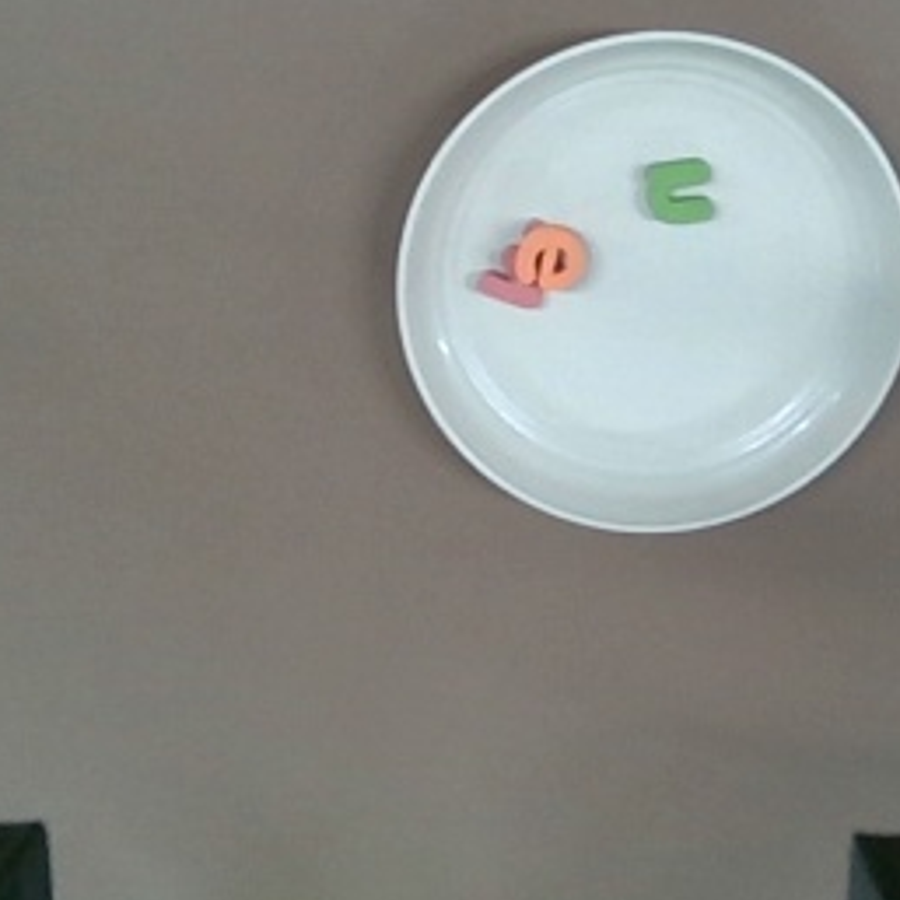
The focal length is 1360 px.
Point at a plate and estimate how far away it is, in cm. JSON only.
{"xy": [677, 390], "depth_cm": 55.3}
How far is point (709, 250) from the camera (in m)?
0.531
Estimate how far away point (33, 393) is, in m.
0.555
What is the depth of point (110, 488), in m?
0.570
